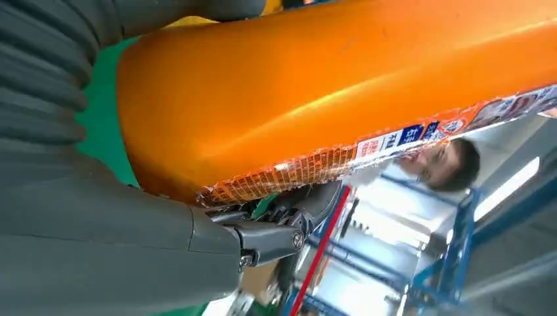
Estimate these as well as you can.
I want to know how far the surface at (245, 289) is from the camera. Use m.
0.838m
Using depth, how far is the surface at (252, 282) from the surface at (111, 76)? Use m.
0.697m
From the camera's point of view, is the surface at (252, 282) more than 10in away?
Yes
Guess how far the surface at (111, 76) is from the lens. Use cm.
31.7cm
